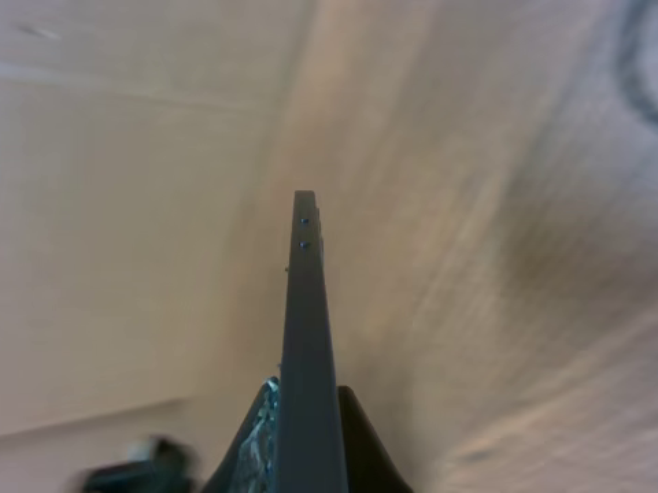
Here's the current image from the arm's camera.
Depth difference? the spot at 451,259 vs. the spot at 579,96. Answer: about 0.080 m
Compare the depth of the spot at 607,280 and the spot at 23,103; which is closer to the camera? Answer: the spot at 607,280
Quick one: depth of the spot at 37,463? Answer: about 0.765 m
